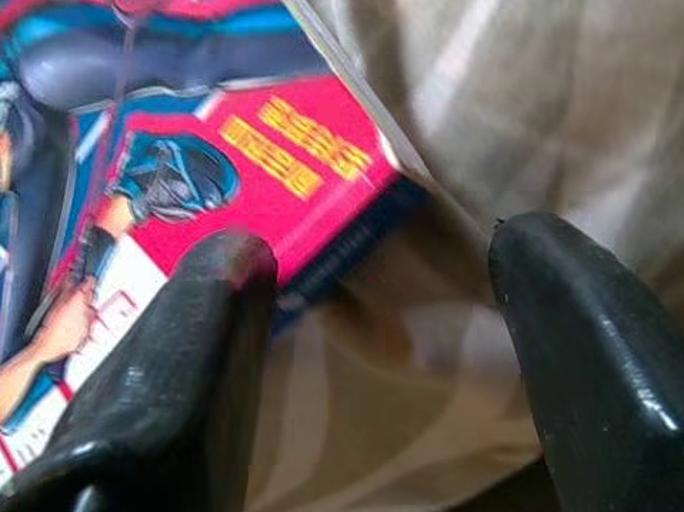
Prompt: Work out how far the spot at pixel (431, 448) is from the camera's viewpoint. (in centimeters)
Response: It's roughly 11.2 centimeters from the lens.

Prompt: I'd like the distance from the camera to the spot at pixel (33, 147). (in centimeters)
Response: That's 15.3 centimeters.

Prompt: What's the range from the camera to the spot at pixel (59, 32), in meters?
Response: It's roughly 0.149 meters from the lens.

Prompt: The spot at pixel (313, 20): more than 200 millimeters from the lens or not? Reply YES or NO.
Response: NO

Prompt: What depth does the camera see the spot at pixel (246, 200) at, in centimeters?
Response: Depth: 11.3 centimeters.

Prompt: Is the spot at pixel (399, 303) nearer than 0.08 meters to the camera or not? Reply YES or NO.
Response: NO

